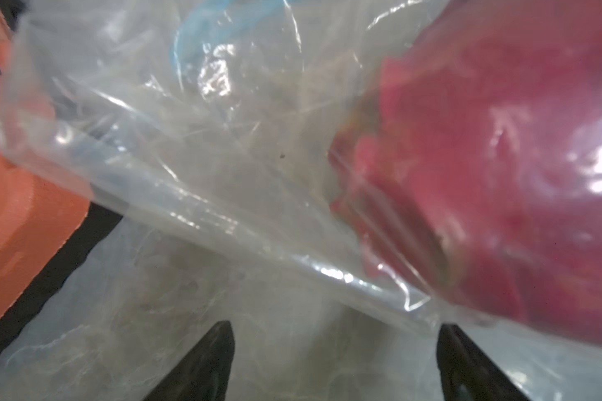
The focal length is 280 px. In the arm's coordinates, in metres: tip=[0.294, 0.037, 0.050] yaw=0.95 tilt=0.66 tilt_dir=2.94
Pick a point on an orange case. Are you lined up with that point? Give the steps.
Orange case: at (8, 218)
Spot straight below the gripper: (359, 304)
Offset right in the image ≈ -0.155 m
Offset up in the image ≈ 0.039 m
Image right, in the arm's axes = (cos(yaw), sin(yaw)) = (cos(0.95), sin(0.95)) = (0.582, 0.813)
Image up, in the arm's axes = (-sin(yaw), cos(yaw)) = (-0.813, 0.582)
Move = offset right × image right + offset up × image up = -0.155 × (0.582, 0.813) + 0.039 × (-0.813, 0.582) = (-0.122, -0.103) m
Target = tip + move = (0.294, 0.037) + (-0.122, -0.103) = (0.172, -0.066) m
Length of the move = √((-0.122)² + (-0.103)²) = 0.160 m
Lined up (within 0.02 m)? 0.160 ≥ 0.02, so no
